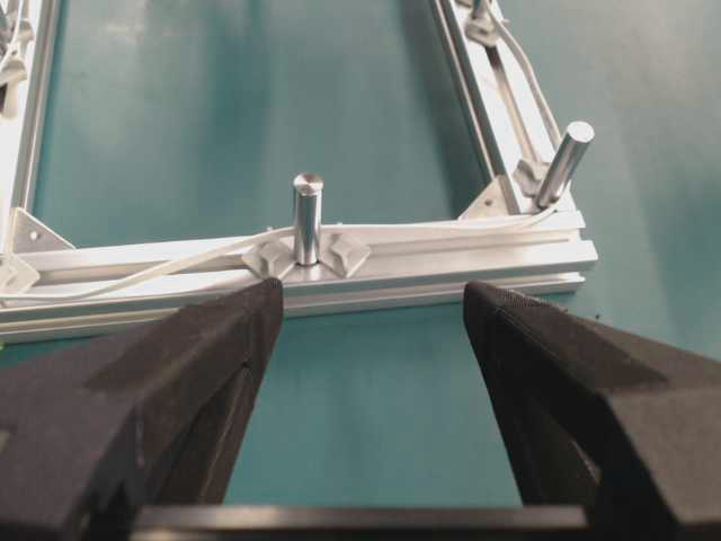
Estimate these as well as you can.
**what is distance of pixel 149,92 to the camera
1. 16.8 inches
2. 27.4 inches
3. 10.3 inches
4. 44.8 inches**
1. 16.8 inches

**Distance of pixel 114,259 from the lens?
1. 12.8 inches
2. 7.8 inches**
1. 12.8 inches

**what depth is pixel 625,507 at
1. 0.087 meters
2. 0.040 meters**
1. 0.087 meters

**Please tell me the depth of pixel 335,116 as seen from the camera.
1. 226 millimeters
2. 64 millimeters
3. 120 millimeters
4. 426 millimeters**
4. 426 millimeters

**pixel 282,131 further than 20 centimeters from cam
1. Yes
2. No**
1. Yes

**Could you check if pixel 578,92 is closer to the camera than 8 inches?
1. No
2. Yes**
1. No

